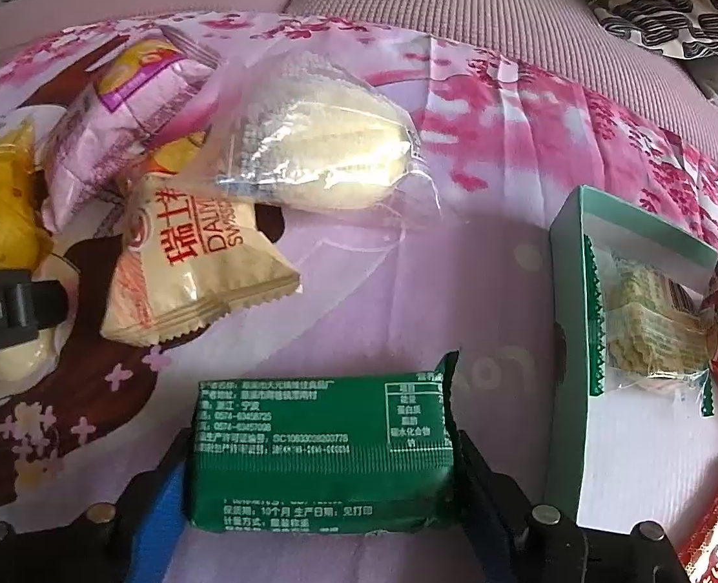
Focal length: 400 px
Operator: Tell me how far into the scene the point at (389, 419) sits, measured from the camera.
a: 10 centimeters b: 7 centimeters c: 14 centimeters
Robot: a: 10 centimeters
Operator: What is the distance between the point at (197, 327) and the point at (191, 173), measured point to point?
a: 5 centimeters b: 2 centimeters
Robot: a: 5 centimeters
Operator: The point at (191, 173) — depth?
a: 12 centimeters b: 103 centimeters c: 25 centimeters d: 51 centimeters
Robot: a: 12 centimeters
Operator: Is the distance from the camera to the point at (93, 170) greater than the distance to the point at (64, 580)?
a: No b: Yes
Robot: b: Yes
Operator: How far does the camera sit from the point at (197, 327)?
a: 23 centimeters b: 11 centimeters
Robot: b: 11 centimeters
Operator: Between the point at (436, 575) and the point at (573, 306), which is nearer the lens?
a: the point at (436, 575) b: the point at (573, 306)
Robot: a: the point at (436, 575)
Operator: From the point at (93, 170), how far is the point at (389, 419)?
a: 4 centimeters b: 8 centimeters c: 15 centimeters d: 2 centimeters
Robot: c: 15 centimeters
